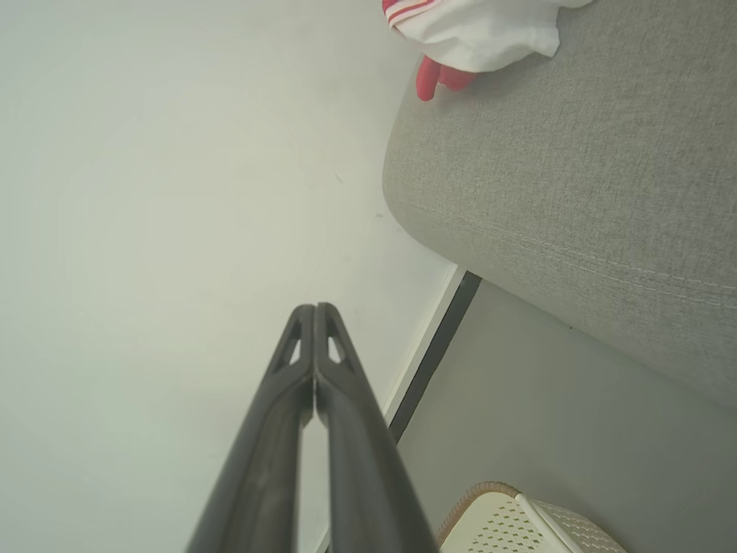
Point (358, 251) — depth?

That's 660 millimeters.

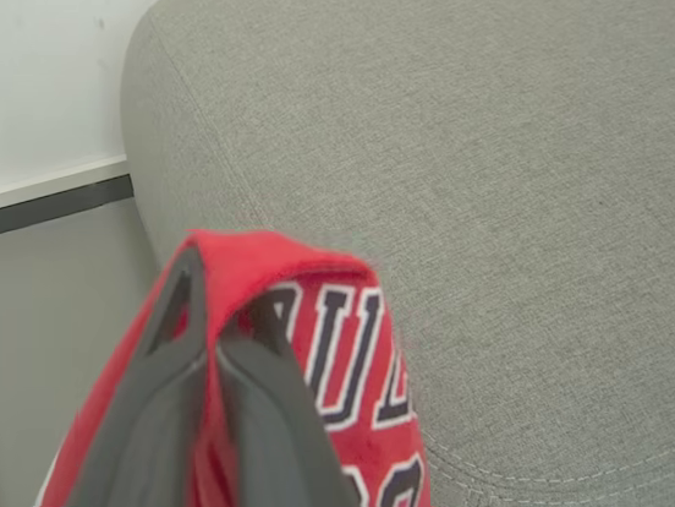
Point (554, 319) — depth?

That's 252 millimeters.

